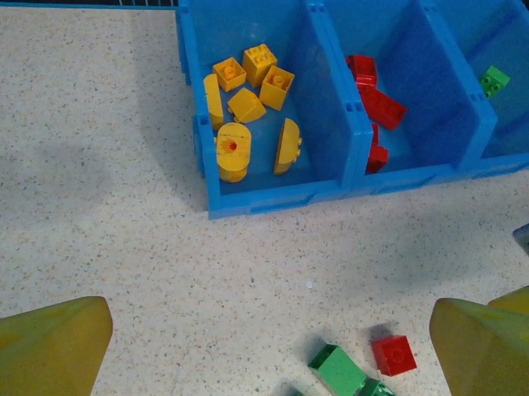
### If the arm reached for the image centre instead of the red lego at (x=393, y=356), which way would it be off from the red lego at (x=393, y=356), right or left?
left

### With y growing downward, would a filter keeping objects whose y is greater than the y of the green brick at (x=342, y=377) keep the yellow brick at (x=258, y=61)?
no

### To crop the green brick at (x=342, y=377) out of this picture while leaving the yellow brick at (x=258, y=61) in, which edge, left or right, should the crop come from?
right

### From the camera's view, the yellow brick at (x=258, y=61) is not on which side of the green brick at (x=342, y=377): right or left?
right

